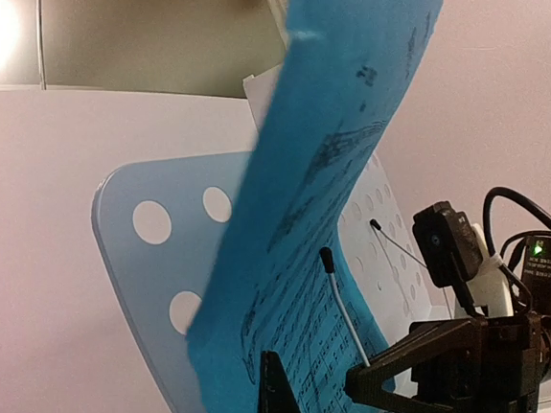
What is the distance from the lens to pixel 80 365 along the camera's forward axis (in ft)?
1.093

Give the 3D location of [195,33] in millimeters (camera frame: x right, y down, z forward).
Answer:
(-209, -461, 766)

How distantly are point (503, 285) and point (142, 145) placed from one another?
0.521 m

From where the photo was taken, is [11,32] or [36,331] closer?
[36,331]

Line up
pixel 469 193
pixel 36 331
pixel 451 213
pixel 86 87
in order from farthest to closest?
pixel 469 193 > pixel 86 87 > pixel 36 331 > pixel 451 213

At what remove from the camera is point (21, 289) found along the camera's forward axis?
0.300m

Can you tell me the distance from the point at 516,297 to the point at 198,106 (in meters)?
0.628

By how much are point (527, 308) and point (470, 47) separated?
1.863 feet

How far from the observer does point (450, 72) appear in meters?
0.559

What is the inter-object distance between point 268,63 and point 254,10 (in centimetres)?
25.5

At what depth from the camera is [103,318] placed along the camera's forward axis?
0.383m

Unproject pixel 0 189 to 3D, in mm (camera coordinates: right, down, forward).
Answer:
(-337, -19, 301)

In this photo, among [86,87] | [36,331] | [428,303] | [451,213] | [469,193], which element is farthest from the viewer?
[469,193]

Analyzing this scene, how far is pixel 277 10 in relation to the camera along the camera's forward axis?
1.206m

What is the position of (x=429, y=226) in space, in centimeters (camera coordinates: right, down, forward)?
(10.2, 1.4, 20.0)

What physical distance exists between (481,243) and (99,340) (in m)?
0.439

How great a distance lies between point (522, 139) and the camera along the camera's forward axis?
20.18 inches

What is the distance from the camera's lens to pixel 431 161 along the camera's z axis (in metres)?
0.619

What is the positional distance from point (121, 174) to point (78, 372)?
0.343m

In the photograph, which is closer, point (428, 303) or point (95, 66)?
point (428, 303)

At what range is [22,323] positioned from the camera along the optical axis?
0.947 ft

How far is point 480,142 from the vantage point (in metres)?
0.559

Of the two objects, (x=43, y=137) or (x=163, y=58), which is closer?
(x=43, y=137)
